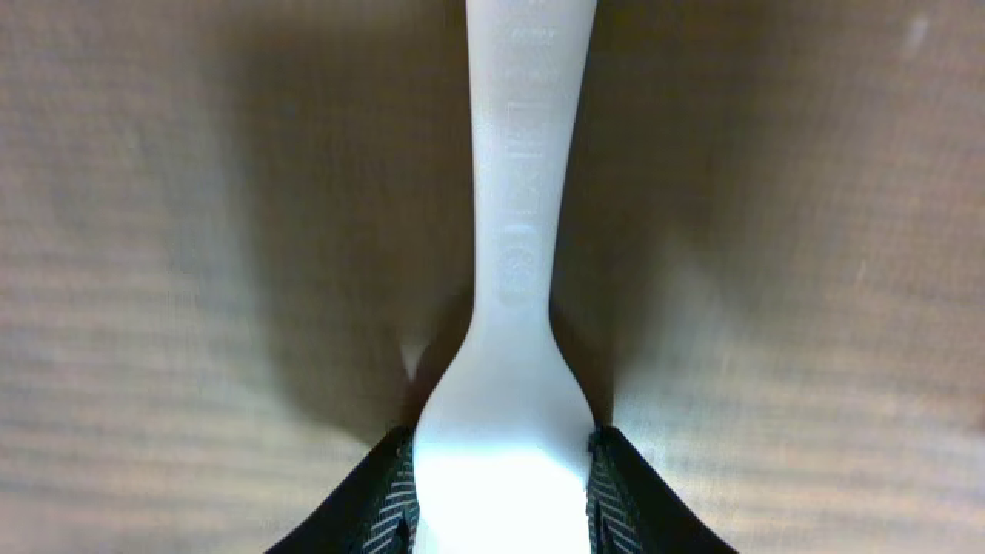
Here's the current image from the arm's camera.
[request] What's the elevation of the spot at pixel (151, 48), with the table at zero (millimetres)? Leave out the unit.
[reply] 0
